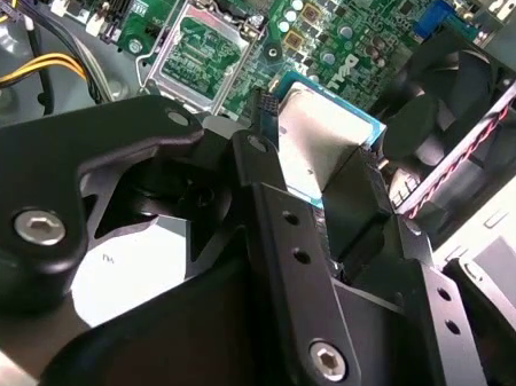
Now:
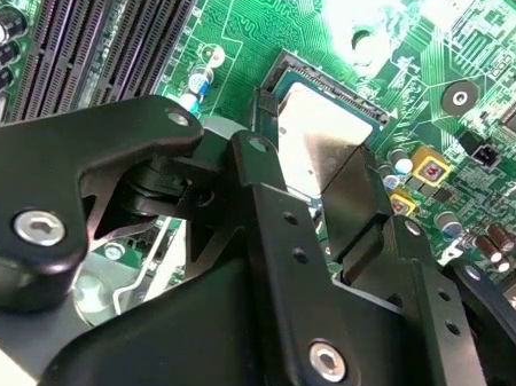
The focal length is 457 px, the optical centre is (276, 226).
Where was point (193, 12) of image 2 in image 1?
out of view
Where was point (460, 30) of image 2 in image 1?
out of view
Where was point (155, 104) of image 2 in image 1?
on the gripper
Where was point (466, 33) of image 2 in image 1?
out of view
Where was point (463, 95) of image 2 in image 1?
out of view
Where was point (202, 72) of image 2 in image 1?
out of view
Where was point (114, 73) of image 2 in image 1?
out of view
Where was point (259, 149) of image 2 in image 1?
on the gripper
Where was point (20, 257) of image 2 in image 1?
on the gripper
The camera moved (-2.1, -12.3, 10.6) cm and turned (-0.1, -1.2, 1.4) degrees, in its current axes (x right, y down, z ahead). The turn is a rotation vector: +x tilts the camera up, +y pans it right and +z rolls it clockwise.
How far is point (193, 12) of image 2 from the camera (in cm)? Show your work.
In image 1: out of view, so can't triangulate
Depth ≈ 13.2 cm
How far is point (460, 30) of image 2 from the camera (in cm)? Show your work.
In image 1: out of view, so can't triangulate
Depth ≈ 13.8 cm
